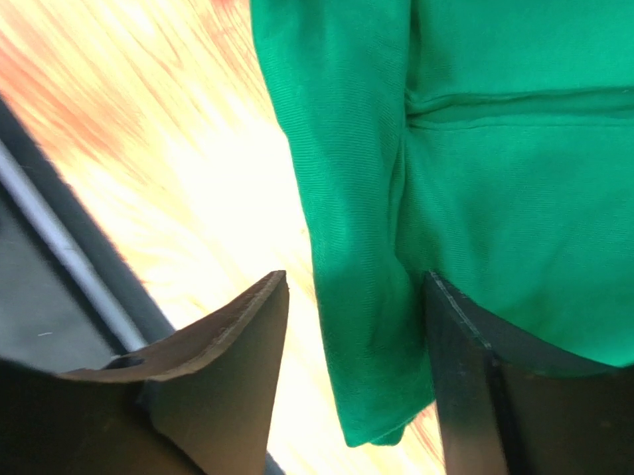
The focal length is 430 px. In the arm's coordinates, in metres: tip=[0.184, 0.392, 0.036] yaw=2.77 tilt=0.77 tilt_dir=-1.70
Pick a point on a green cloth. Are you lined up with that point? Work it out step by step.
Green cloth: pixel (536, 137)
Spot straight below the gripper: (353, 283)
Error right in the image: about 0.059 m
Error up in the image: about 0.050 m
Image right, in the arm's axes = (cos(yaw), sin(yaw)) = (cos(2.77), sin(2.77)) = (-0.932, 0.363)
Image up, in the arm's axes = (-sin(yaw), cos(yaw)) = (-0.363, -0.932)
Move = error right * image right + error up * image up = 0.059 * (-0.932, 0.363) + 0.050 * (-0.363, -0.932) = (-0.073, -0.025) m
Target = tip + move = (0.184, 0.392) + (-0.073, -0.025) = (0.111, 0.367) m
Distance to move = sqrt((-0.073)^2 + (-0.025)^2) = 0.077 m
Lined up (within 0.02 m)? 0.077 >= 0.02, so no
